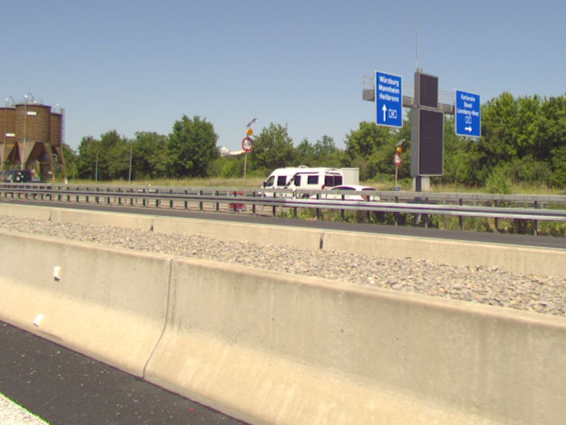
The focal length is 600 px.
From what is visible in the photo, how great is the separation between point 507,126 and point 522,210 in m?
49.1

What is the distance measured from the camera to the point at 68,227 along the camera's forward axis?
1060 centimetres

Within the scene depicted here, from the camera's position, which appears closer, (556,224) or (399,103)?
(556,224)

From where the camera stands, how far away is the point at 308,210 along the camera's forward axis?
24614 mm

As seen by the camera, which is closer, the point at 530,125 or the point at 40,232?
the point at 40,232

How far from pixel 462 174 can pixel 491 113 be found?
302 inches

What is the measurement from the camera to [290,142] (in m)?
72.6

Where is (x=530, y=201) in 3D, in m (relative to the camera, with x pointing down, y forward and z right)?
(-0.32, 18.01, 7.64)

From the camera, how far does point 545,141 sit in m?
58.3

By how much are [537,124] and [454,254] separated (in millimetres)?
50849

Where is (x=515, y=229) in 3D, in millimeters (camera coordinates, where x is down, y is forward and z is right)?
(568, 19476, 7757)

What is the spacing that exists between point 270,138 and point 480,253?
58.3 meters

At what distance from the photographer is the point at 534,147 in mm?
60205

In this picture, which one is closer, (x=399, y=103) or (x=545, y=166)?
(x=399, y=103)

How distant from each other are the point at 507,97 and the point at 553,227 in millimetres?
51045

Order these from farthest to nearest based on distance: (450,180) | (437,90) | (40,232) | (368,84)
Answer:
(450,180) > (368,84) > (437,90) > (40,232)

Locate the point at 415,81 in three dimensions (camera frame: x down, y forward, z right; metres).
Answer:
(-4.69, 21.65, 4.94)

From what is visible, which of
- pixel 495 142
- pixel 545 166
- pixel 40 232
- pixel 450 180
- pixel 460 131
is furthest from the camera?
pixel 460 131

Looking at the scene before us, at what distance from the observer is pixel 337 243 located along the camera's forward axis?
14787 millimetres

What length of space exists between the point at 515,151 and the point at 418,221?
1761 inches

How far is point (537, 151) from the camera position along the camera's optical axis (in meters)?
59.5

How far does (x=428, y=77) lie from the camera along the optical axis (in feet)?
72.1

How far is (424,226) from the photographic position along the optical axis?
21338 mm
